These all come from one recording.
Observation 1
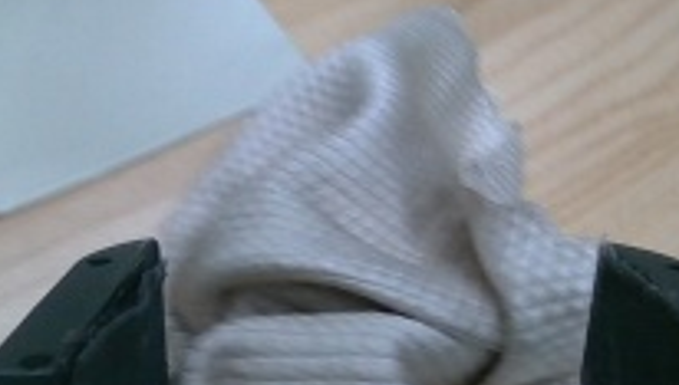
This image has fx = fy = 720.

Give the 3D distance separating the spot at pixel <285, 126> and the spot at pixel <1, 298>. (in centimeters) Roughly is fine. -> That's roughly 7cm.
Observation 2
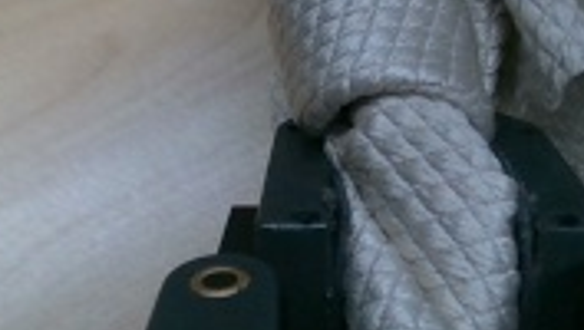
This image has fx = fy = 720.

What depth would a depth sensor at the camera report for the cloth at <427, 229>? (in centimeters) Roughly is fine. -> I'd say 8cm.
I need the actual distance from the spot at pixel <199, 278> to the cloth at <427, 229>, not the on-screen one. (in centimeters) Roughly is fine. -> Approximately 3cm.
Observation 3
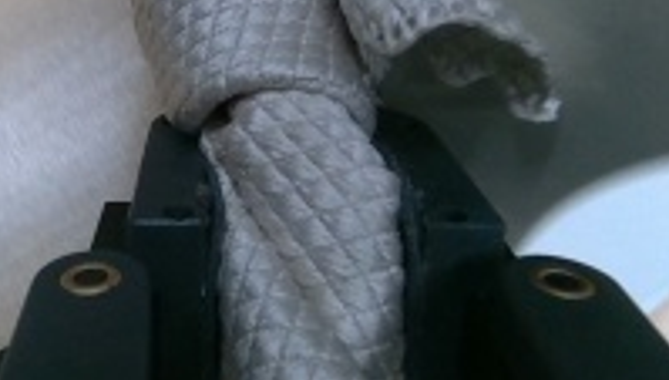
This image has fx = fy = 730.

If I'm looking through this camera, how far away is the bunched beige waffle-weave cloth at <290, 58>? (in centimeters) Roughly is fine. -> That's 9cm.
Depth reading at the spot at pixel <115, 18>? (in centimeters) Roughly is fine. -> Roughly 13cm from the viewpoint.
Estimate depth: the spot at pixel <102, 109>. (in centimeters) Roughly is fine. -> Depth: 13cm.
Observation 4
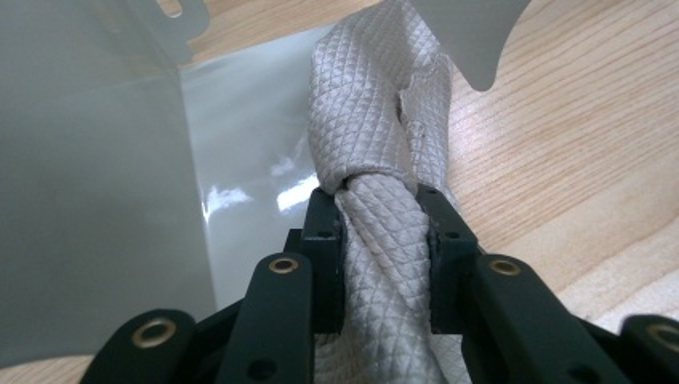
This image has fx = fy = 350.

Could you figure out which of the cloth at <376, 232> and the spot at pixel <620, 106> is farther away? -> The farther one is the spot at pixel <620, 106>.
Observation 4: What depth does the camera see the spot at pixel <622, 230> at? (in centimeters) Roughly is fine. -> Depth: 11cm.
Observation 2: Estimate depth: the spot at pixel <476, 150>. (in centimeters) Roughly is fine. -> It's about 9cm away.
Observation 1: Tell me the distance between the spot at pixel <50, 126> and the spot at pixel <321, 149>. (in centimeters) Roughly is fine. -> Approximately 6cm.
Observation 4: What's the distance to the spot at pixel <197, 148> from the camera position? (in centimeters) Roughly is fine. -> Around 13cm.
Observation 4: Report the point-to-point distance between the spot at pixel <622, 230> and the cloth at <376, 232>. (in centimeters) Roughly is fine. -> Close to 9cm.
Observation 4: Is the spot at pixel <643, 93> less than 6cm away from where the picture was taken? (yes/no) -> no
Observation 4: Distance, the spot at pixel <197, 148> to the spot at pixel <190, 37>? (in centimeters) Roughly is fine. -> It comes to 5cm.
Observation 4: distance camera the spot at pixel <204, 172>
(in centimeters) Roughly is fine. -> It's about 13cm away.
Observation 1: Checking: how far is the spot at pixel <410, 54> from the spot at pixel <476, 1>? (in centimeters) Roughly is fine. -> They're about 5cm apart.
